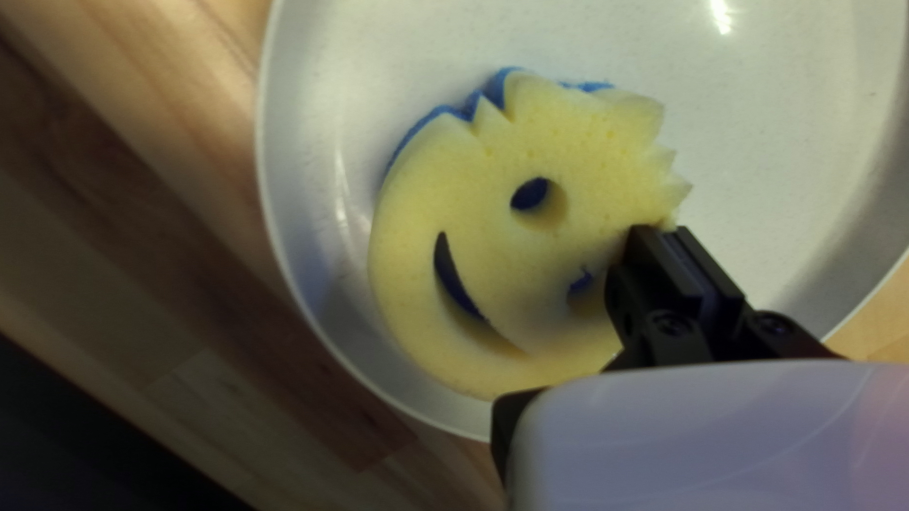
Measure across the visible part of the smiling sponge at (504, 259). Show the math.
Physical size ≈ 10.2 cm
Edges: (449, 386), (579, 89)
Apparent size = √((579 - 449)² + (386 - 89)²) = 324 px
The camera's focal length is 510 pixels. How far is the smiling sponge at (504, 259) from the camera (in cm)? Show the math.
Depth = focal length · physical size / apparent size = 510 · 10.2 / 324 = 16.1 cm
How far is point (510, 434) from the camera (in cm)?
9.5
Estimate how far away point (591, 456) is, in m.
0.068
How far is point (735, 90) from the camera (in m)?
0.183
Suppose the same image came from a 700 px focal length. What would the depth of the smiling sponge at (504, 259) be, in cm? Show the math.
Depth = focal length · physical size / apparent size = 700 · 10.2 / 324 = 22.0 cm
